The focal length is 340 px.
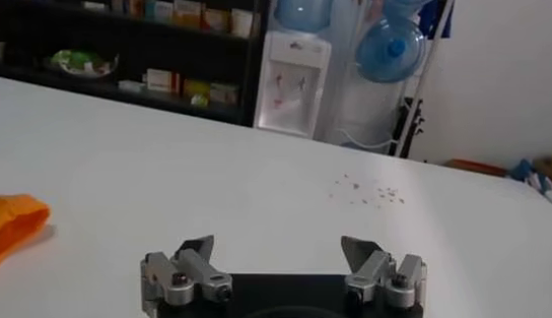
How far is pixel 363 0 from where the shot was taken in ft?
4.64

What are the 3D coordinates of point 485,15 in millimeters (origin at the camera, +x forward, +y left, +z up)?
(1657, -1004, 685)

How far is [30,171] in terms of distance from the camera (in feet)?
1.38

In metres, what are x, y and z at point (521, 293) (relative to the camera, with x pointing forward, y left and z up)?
(0.369, -0.265, -0.145)

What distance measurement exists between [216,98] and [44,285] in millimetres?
1621

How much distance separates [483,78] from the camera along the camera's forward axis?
5.809 feet

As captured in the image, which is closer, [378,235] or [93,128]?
[378,235]

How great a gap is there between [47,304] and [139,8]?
1830 mm

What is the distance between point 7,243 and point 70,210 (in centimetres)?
7.1

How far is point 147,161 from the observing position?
492 mm

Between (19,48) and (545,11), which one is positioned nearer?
(545,11)

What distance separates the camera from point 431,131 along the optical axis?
1.91 meters

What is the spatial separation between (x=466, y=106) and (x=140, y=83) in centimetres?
177.7

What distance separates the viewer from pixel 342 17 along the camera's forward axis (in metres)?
1.60

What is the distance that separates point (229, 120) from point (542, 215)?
138.9 centimetres

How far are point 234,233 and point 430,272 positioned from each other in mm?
223

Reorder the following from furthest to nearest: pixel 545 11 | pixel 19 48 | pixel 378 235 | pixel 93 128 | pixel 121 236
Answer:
pixel 19 48, pixel 545 11, pixel 93 128, pixel 378 235, pixel 121 236

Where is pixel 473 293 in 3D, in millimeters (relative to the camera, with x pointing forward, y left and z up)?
(357, -208, -141)

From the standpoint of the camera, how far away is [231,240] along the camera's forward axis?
1.207ft

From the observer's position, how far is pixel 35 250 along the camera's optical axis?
30.7 centimetres

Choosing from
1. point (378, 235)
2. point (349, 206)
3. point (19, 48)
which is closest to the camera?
point (378, 235)

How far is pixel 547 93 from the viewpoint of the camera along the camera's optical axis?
1.76 m

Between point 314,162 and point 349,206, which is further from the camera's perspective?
point 314,162
